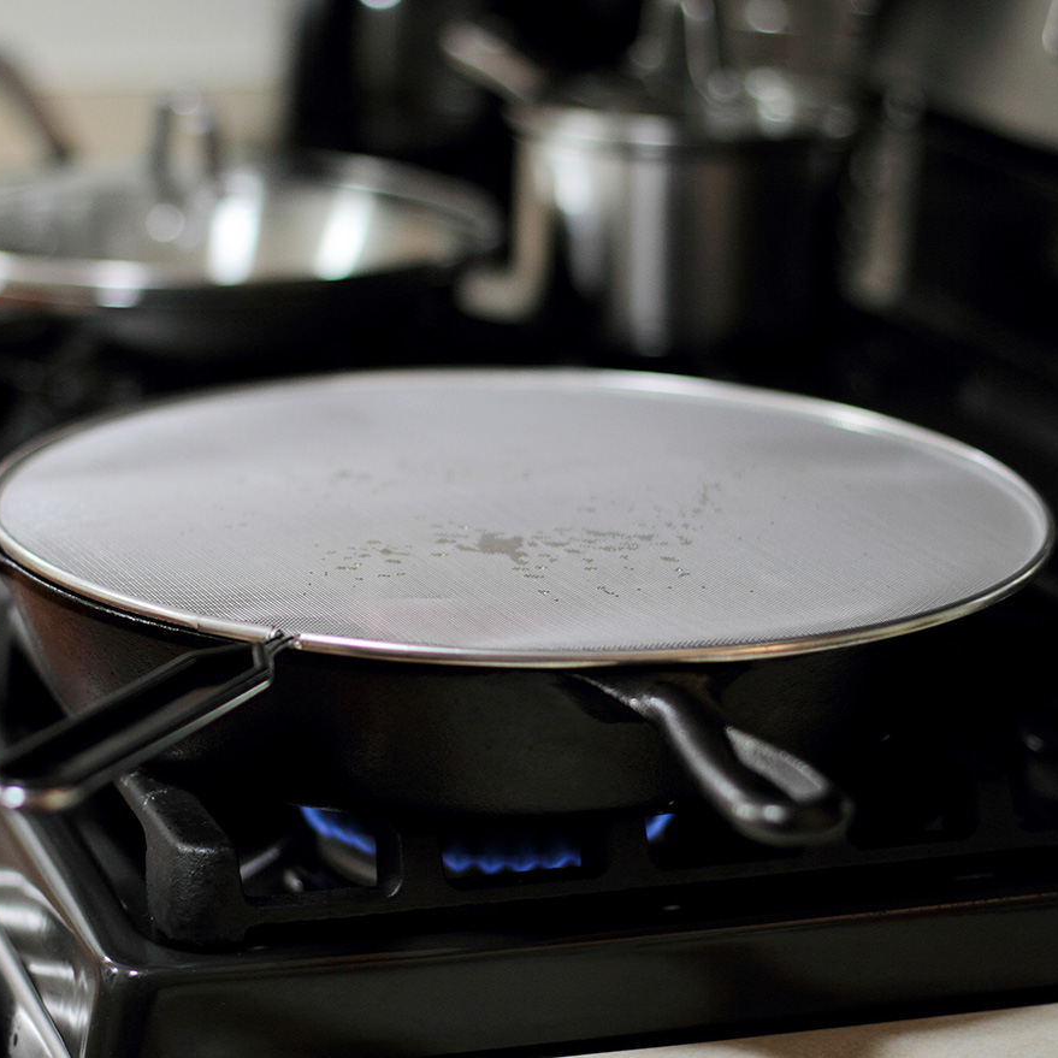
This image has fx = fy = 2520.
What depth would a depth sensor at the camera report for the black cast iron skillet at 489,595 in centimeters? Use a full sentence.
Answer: The camera is separated from the black cast iron skillet at 489,595 by 69.8 cm.
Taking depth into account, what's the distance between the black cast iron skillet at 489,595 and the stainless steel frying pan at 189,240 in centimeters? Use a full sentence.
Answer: Measured in 3D, the distance from the black cast iron skillet at 489,595 to the stainless steel frying pan at 189,240 is 63.0 cm.
